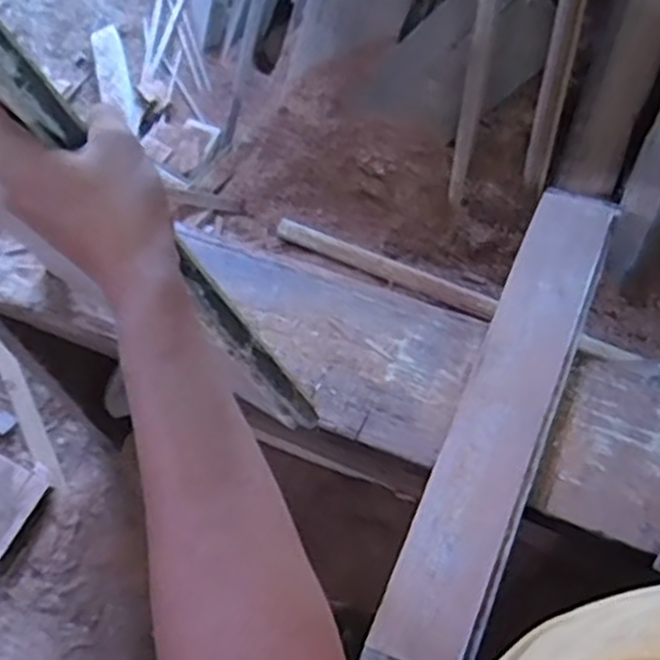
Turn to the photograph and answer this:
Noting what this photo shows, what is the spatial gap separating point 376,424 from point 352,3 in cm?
92.0

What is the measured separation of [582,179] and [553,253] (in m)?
0.56

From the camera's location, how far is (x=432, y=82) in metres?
1.44

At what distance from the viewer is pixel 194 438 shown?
1.288 ft

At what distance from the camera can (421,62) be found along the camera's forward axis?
1445 mm

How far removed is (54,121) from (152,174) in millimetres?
58

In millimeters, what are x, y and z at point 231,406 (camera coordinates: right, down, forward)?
(-52, 41, 418)

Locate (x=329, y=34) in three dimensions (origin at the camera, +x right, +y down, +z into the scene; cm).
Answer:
(0.0, -56.2, 152.7)

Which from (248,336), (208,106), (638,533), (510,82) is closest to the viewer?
(248,336)

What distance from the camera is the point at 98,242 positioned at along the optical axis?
0.41 meters

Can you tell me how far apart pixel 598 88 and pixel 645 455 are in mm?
750

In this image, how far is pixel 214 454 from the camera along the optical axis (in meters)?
0.39

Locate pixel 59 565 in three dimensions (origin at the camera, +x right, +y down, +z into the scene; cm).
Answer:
(-52.7, 46.1, 151.7)

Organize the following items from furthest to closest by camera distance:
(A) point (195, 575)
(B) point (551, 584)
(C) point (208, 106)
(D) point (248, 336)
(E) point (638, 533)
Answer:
1. (C) point (208, 106)
2. (B) point (551, 584)
3. (E) point (638, 533)
4. (D) point (248, 336)
5. (A) point (195, 575)

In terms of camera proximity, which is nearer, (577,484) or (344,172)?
(577,484)

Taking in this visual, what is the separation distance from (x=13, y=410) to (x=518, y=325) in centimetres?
118.8

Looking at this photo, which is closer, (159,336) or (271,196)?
(159,336)

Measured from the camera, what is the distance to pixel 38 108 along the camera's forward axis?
423mm

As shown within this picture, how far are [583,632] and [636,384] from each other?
0.51 m

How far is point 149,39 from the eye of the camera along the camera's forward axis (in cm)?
210.0

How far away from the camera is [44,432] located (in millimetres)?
1615

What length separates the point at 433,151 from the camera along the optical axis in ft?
4.79

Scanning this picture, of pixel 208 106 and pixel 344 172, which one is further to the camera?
pixel 208 106
